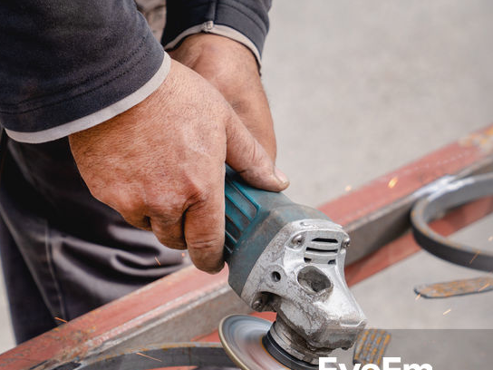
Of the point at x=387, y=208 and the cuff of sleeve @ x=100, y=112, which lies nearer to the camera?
The cuff of sleeve @ x=100, y=112
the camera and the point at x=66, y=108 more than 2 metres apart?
No
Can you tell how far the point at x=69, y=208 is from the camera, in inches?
64.8 inches
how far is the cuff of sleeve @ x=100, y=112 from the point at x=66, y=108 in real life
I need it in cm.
2.5 centimetres
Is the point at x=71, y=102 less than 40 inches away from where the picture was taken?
No
